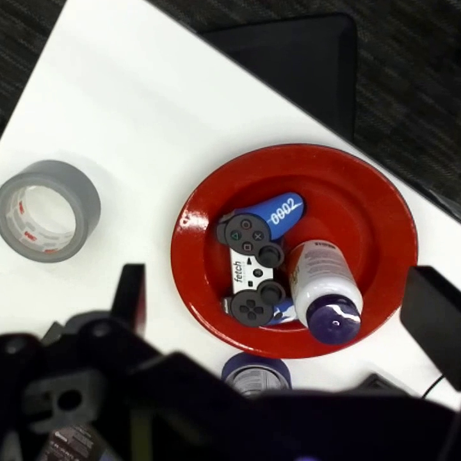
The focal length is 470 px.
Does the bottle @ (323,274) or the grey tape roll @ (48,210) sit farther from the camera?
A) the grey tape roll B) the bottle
A
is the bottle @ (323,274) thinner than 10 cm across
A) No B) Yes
B
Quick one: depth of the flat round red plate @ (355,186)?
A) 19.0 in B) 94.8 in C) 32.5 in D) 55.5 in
A
